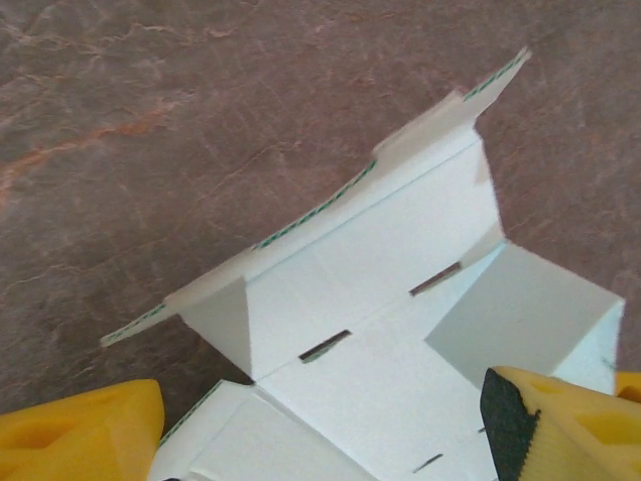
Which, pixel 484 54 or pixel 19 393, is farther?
pixel 484 54

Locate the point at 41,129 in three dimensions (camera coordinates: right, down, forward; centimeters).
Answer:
(-11.9, -4.7, 16.6)

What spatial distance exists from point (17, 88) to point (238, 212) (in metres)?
0.106

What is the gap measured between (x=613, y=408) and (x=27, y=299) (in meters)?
0.195

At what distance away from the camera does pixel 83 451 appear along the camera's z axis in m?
0.064

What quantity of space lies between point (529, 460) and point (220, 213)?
0.546 ft

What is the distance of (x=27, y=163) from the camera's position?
0.163 meters

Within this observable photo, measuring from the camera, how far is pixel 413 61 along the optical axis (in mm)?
268

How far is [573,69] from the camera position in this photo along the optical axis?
1.184ft

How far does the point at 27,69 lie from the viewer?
6.48 inches

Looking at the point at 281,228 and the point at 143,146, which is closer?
the point at 143,146

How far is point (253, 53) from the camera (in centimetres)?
21.4

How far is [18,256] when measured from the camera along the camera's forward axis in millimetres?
160

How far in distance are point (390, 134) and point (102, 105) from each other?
164 mm

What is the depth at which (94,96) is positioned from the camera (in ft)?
0.578

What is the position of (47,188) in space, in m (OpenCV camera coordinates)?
(-0.116, -0.022, 0.166)

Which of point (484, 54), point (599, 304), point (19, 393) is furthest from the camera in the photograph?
point (484, 54)

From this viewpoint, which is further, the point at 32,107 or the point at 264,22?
the point at 264,22

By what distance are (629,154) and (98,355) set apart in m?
0.489

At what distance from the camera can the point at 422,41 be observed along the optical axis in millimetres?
273

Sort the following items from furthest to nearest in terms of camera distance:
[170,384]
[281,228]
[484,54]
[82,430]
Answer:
[484,54] > [281,228] > [170,384] > [82,430]

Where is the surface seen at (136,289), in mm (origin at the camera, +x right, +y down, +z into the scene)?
(-85, 23, 181)
